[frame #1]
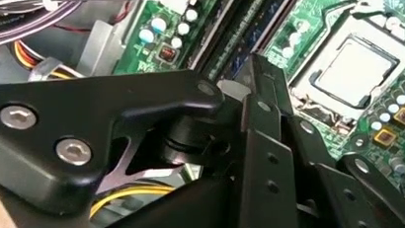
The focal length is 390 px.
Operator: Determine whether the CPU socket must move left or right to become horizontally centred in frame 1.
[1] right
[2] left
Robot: 2
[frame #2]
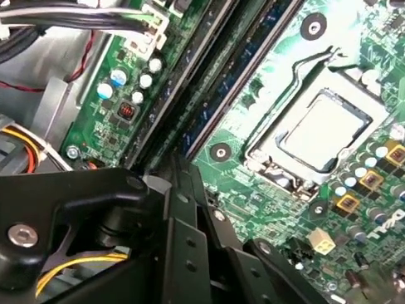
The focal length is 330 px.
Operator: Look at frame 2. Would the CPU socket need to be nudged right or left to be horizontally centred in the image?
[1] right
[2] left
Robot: 2
